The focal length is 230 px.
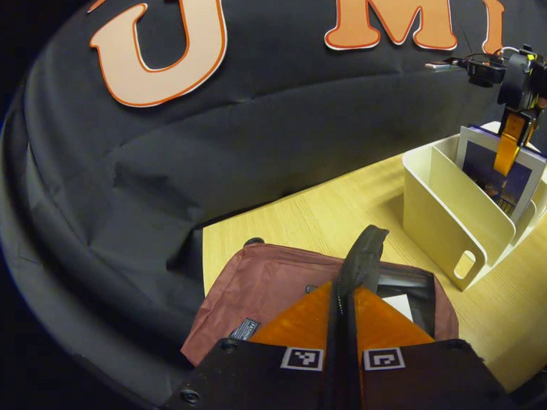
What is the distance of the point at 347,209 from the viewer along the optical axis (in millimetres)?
547

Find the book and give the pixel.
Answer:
[496, 179]

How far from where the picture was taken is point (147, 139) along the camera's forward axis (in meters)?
0.410

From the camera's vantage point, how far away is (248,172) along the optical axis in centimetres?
53.0

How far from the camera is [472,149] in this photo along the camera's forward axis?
0.863 feet

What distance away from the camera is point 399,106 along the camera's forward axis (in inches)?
17.57

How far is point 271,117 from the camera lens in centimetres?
42.3

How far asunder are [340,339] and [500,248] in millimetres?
394

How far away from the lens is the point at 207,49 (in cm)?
28.7

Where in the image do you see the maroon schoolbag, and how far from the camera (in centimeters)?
[268, 283], 34.5 centimeters

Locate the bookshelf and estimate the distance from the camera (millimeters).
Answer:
[443,219], 280 millimeters

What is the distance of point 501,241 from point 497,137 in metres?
0.206

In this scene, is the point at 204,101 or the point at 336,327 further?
the point at 204,101

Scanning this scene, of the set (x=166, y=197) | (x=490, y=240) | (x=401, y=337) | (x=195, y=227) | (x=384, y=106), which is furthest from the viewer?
(x=195, y=227)

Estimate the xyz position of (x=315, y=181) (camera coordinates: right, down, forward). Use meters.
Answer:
(0.112, -0.073, 0.607)

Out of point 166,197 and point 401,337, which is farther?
point 166,197

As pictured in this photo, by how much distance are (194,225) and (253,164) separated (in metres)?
0.285

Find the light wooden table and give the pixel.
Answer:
[536, 290]

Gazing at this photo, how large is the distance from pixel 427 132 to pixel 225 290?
0.698m

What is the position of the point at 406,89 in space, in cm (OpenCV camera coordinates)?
(29.4, -31.3, 40.5)

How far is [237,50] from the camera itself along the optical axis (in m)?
0.300
